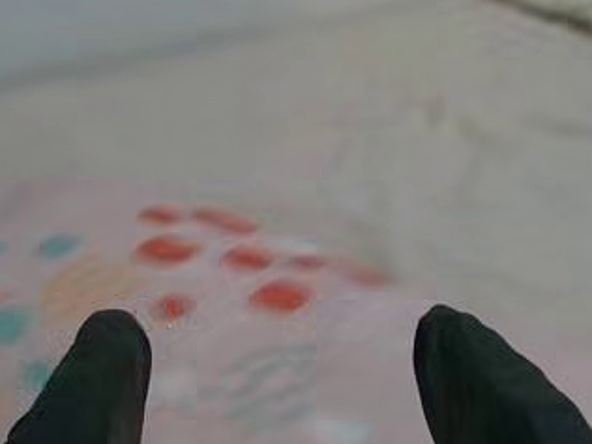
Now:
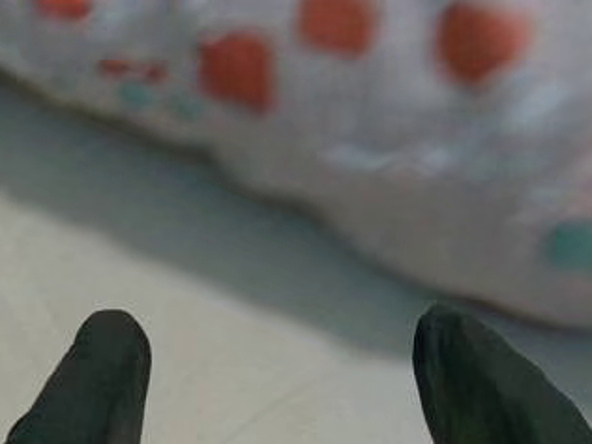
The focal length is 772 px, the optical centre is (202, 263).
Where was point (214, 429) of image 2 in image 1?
out of view
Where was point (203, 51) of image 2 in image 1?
out of view
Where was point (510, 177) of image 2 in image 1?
out of view
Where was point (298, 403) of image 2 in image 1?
out of view
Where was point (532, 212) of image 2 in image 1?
out of view
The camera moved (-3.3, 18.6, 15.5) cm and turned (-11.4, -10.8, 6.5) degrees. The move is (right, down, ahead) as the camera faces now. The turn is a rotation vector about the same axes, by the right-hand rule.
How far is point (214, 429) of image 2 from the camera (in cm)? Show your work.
In image 1: out of view, so can't triangulate
Depth by eye ≈ 25.0 cm
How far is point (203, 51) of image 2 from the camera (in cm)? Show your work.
In image 1: out of view, so can't triangulate
Depth by eye ≈ 22.3 cm
